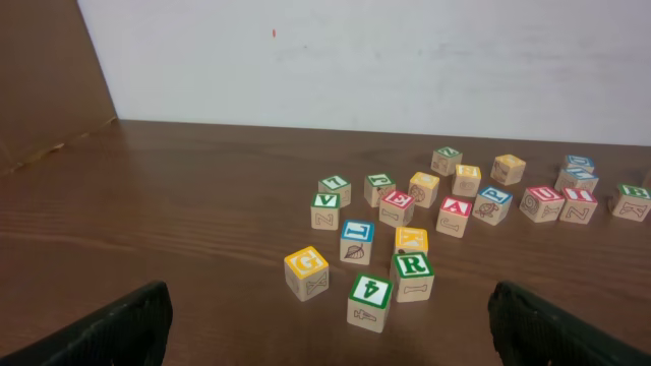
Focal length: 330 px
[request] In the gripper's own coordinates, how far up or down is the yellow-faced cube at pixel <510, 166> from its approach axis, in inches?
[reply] down: 3.9 inches
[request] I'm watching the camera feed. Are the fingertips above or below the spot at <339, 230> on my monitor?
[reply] below
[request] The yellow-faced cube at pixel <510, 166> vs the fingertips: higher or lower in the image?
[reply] higher
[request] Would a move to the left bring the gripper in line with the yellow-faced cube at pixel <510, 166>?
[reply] nope
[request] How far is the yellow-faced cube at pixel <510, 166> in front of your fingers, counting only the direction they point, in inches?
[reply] roughly 13.1 inches
